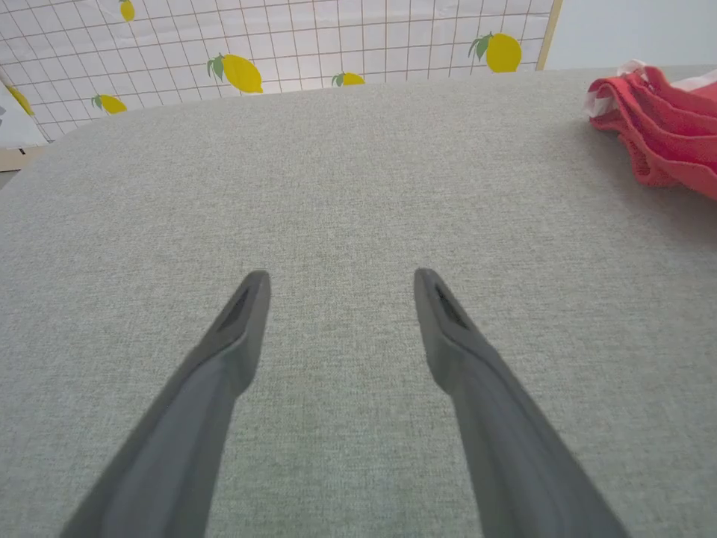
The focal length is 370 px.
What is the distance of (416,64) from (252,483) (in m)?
0.894

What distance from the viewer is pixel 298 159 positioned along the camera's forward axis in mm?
266

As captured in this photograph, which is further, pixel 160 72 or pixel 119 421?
pixel 160 72

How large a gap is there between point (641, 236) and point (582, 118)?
133 mm

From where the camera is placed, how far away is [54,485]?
0.450 feet

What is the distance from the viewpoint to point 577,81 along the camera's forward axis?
0.346 meters

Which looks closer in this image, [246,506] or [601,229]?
[246,506]

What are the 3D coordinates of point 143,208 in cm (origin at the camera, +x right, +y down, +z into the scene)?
(-15.0, -4.2, 24.1)

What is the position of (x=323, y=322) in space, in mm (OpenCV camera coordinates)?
(-17, 26, 178)

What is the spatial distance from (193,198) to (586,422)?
0.249 meters

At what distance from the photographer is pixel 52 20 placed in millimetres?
689

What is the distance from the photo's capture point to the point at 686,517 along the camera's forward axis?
0.130m

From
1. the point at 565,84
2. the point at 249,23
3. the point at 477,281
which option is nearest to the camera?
the point at 477,281

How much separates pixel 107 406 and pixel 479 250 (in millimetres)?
196

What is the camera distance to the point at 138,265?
0.207 metres

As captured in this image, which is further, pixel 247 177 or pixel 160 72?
pixel 160 72

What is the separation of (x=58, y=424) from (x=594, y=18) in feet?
4.278

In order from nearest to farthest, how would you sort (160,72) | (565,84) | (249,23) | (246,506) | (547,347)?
(246,506)
(547,347)
(565,84)
(249,23)
(160,72)

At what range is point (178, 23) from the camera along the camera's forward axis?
72.0cm

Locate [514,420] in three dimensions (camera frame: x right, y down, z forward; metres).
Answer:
(0.029, 0.028, 0.070)

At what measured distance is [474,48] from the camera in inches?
31.57

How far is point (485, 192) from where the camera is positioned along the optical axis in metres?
0.229

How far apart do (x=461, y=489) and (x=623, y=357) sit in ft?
0.295
